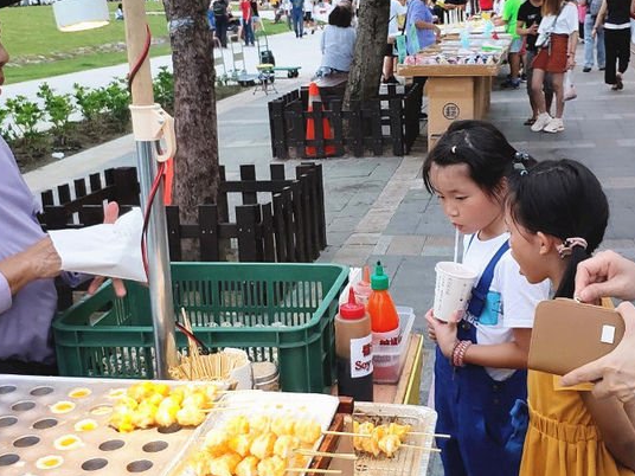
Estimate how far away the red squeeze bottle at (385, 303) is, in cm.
252.0
